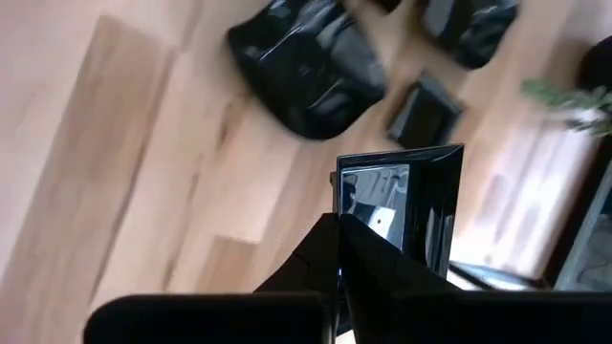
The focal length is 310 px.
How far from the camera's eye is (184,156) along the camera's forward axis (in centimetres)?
18.9

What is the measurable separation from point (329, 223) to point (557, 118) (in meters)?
0.395

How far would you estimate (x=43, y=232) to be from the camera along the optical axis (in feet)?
0.547

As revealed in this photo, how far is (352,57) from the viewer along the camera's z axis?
198 mm

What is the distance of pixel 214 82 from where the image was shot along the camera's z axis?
18.8 cm

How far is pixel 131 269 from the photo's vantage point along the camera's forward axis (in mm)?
191

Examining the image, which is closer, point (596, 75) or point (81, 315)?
point (81, 315)

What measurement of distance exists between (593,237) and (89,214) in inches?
21.55

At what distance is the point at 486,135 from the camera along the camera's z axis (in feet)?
1.023

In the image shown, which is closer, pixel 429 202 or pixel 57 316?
pixel 429 202

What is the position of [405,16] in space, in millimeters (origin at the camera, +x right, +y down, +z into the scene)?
(74, -121, 238)

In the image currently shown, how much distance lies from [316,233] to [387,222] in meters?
0.041

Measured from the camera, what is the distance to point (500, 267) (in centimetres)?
37.8

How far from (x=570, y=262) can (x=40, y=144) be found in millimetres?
553

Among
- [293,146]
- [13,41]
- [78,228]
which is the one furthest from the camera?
[293,146]

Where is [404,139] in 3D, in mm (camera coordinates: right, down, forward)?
(79, -27, 260)

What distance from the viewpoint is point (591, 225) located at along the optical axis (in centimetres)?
40.1

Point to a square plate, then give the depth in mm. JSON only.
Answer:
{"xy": [412, 200], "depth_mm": 118}
